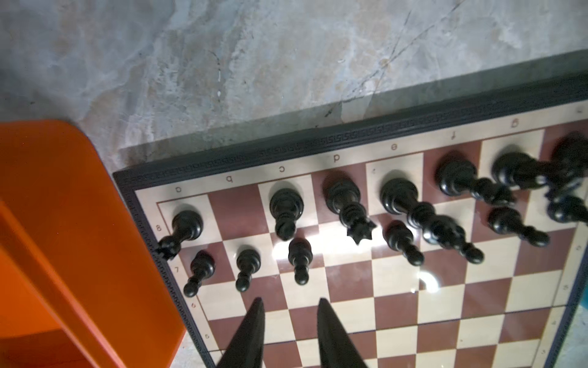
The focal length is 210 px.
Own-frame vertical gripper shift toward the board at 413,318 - Down.
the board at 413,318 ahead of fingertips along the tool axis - 3.5 cm.
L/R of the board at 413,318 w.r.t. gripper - Right.
